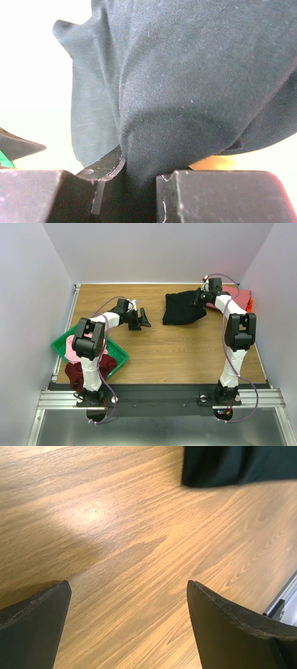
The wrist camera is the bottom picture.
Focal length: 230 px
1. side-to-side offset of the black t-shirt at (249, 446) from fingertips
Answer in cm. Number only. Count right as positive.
10.3
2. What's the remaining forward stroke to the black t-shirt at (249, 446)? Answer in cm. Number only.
12.0
